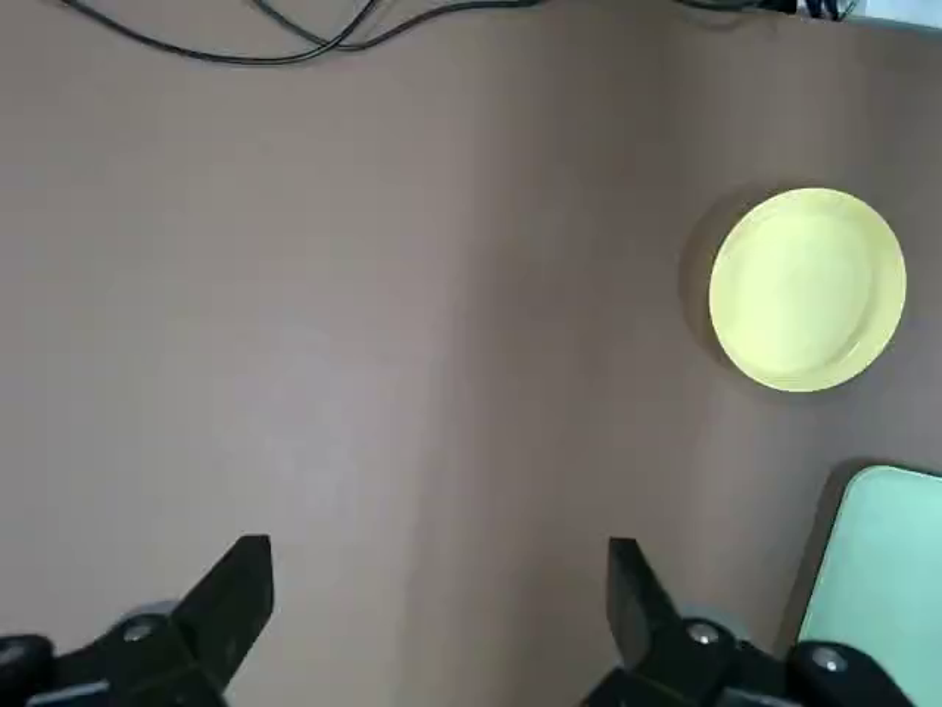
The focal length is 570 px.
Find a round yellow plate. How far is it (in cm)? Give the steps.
Pixel: (810, 271)
Edges: (808, 189), (808, 391)
Apparent size = 391 - 189 = 202 px
Real size ~ 18.6 cm
Depth = focal length * real size / apparent size = 570 * 18.6 / 202 = 52.5 cm
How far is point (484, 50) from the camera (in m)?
0.502
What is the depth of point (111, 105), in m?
0.495
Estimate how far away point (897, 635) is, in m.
0.582
